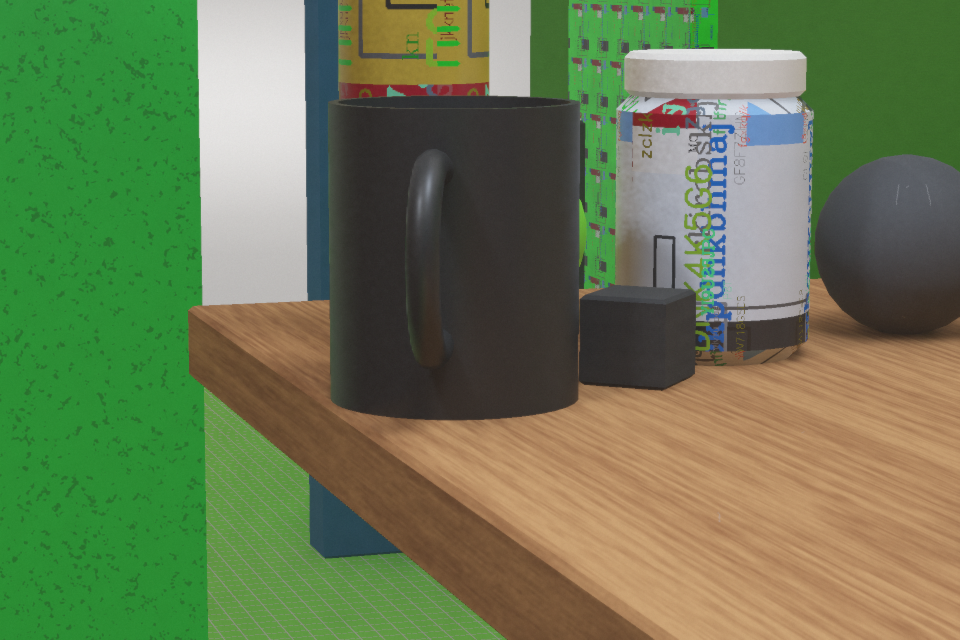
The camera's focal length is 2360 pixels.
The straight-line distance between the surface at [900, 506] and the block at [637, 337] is 17.8 centimeters.
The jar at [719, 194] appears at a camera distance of 79.4 centimeters.
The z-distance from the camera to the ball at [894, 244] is 84.3 centimeters.
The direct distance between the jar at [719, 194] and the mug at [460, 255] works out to 12.7 centimeters.
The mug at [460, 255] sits 70.3 centimeters from the camera.
